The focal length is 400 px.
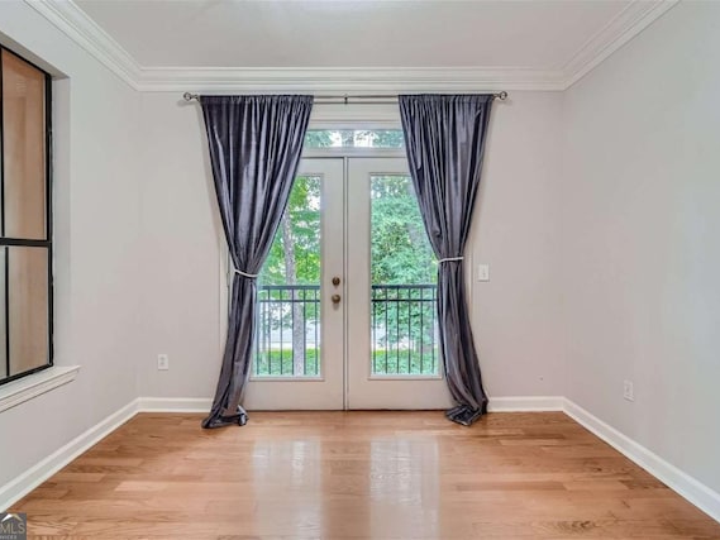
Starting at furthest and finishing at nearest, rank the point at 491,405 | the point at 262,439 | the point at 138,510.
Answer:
the point at 491,405
the point at 262,439
the point at 138,510

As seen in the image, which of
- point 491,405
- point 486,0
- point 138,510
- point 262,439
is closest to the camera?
point 138,510

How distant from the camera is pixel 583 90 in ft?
9.29

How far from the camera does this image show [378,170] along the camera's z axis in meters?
3.08

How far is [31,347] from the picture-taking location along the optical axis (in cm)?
216

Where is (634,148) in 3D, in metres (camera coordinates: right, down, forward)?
(1.60, -0.71, 2.35)

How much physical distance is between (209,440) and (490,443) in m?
1.82

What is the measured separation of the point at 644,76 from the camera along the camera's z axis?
2.28m

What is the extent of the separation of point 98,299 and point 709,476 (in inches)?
137

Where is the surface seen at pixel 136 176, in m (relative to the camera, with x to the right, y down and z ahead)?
(-1.67, -0.70, 2.92)

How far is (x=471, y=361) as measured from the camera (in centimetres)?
299

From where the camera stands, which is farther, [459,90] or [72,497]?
[459,90]

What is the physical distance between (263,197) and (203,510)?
1961 mm

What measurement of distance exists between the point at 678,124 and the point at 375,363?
236 cm

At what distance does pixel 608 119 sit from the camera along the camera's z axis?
2583mm

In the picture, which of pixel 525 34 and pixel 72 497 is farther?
pixel 525 34

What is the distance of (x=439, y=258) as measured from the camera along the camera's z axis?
2996 mm

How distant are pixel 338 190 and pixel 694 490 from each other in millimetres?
2695

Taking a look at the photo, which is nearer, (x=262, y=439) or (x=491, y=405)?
(x=262, y=439)

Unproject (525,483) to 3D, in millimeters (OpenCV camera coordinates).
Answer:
(871, 1126, 2110)

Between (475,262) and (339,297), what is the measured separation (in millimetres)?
1078

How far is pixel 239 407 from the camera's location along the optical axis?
2889 mm

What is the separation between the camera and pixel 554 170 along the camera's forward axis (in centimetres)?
308
